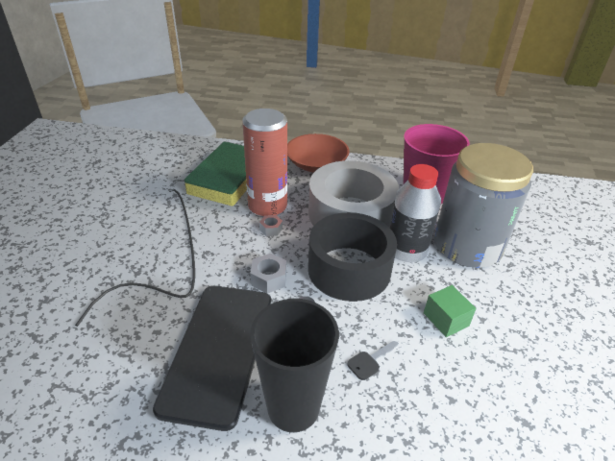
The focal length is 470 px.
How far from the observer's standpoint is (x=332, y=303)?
1.702 ft

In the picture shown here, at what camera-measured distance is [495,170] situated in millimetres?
499

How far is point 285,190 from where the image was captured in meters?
0.619

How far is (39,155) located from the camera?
0.731 m

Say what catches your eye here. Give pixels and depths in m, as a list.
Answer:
- phone (212, 361): 0.449 m
- sponge (220, 175): 0.657 m
- cup (294, 345): 0.407 m
- jar (482, 204): 0.504 m

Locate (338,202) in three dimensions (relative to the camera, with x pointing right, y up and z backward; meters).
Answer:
(0.038, 0.035, -0.580)

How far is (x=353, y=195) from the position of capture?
0.667 metres

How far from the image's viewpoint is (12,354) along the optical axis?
0.458 m

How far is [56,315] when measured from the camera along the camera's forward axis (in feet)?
1.628

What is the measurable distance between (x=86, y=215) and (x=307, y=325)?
0.384m

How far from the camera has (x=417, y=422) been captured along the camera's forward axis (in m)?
0.418

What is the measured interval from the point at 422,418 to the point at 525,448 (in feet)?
0.285

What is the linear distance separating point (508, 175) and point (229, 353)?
336mm

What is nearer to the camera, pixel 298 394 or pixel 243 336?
pixel 298 394

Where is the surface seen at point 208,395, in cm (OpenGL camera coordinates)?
(-8.9, -14.7, -42.3)

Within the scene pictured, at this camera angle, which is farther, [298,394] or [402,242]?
[402,242]

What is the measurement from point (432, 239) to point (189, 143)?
41.6cm
